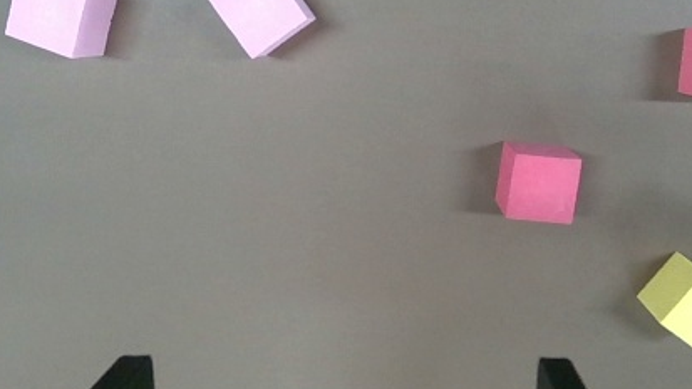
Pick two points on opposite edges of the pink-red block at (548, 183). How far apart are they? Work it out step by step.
Actual size ≈ 7.1 cm
Endpoints: (498, 178), (578, 187)
Size in pixels = √((578 − 498)² + (187 − 178)²) = 81 px
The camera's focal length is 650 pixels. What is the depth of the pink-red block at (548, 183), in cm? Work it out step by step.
Depth = focal length × actual size / size in pixels = 650 × 7.1 / 81 = 57.0 cm
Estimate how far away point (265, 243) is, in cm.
65.2
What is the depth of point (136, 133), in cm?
63.6
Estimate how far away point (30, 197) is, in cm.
65.3
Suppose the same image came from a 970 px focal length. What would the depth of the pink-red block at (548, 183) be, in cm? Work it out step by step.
Depth = focal length × actual size / size in pixels = 970 × 7.1 / 81 = 85.0 cm
